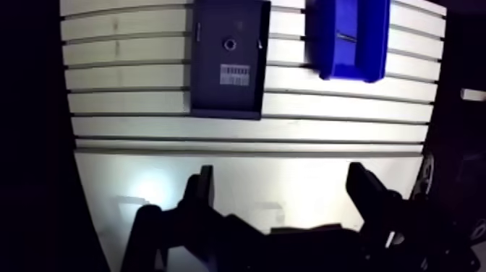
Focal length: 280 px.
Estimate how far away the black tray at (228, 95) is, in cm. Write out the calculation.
True size: about 12.7 cm
Edge pixels: (191, 56), (266, 60)
Size in the image = sqrt((266 - 191)^2 + (60 - 56)^2) = 75 px
Depth = focal length * true size / size in the image = 280 * 12.7 / 75 = 47.4 cm
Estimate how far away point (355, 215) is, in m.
0.60
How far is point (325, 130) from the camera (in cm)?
52.7
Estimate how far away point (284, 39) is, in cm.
46.2
